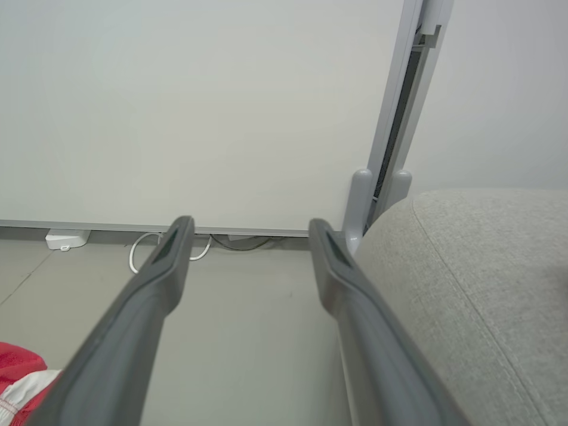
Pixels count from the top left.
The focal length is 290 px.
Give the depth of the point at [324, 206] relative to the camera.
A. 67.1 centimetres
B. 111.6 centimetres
A
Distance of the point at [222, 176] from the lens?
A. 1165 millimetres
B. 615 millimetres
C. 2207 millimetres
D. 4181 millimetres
B
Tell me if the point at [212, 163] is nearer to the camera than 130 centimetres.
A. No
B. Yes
B
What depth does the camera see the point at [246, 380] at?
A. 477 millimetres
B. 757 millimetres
A
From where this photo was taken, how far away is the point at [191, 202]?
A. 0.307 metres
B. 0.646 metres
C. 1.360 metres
B
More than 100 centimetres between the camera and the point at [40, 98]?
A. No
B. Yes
A
